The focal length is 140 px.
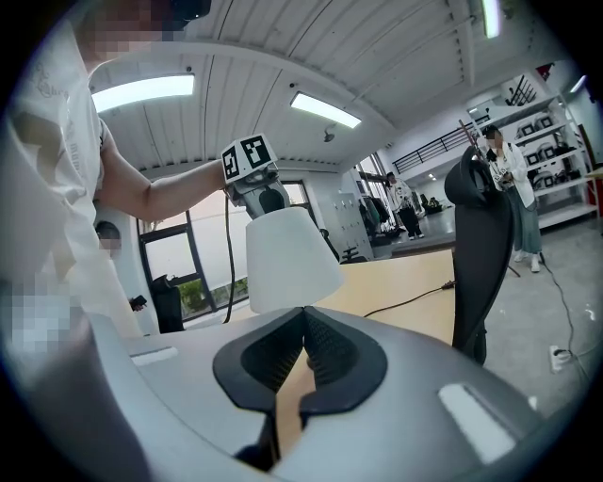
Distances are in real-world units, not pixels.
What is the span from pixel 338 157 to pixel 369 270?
11.462 ft

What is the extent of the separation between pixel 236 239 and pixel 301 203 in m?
1.690

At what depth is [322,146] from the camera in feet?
8.967

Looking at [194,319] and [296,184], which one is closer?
[194,319]

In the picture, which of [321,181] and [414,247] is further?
[321,181]

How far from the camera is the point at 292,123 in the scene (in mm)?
1880

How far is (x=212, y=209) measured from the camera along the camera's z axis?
7.485 feet

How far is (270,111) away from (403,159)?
5260 millimetres

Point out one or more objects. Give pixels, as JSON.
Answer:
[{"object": "shade", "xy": [286, 260]}]

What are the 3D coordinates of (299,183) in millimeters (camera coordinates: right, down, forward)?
(-113, -1341, 3387)

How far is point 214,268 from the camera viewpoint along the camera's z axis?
213.9 cm

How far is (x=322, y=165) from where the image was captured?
3.399 metres

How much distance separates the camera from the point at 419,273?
50.3cm

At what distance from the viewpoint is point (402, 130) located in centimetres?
214.6

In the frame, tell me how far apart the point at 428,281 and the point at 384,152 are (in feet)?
20.893

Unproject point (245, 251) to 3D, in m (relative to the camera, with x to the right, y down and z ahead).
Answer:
(-1.071, 0.273, 2.487)

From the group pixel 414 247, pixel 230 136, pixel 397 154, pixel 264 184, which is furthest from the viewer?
pixel 397 154

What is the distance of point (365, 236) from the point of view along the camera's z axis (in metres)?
3.129
